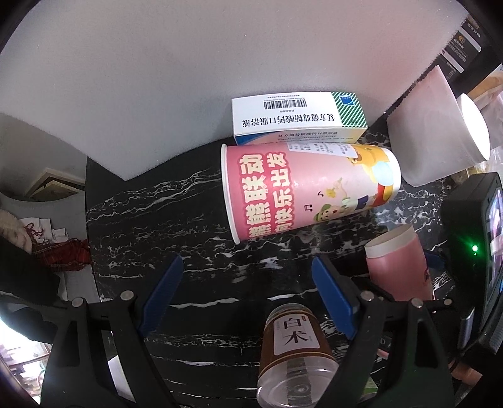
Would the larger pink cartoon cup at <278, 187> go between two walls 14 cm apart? yes
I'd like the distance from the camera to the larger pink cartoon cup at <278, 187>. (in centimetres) approx. 13.6 cm
